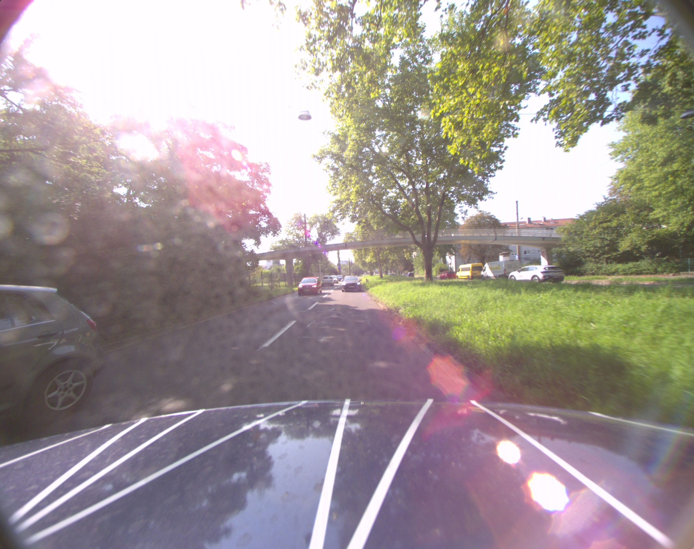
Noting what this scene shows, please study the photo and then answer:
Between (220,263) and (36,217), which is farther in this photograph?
(220,263)

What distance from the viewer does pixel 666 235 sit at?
21093 mm

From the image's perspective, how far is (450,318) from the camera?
646 centimetres

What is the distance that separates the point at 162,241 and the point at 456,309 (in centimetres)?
930

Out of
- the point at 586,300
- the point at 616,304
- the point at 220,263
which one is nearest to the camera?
the point at 616,304

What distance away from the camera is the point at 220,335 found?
23.3 ft

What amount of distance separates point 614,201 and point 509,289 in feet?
103

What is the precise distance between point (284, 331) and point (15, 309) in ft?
17.5

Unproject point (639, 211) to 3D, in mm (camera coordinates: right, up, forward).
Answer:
(28706, 6429, 24058)

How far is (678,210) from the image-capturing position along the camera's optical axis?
58.1ft

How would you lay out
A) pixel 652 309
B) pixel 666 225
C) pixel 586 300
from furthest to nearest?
pixel 666 225
pixel 586 300
pixel 652 309

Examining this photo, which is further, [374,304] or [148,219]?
[374,304]

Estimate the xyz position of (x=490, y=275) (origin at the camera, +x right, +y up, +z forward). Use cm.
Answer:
(1852, 18, 3185)

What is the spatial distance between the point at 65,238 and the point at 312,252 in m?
28.0

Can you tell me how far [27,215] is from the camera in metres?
4.77

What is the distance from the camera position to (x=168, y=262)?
7772 mm

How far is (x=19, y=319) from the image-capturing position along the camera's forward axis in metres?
2.59

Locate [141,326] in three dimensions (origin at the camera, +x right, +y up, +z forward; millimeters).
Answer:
(-5978, -1421, 7038)

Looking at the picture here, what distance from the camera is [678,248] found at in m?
20.1

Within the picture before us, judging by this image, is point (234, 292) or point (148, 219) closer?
point (148, 219)

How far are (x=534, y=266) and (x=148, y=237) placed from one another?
4996 cm

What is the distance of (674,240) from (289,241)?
4125 centimetres

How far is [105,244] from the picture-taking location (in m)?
5.87
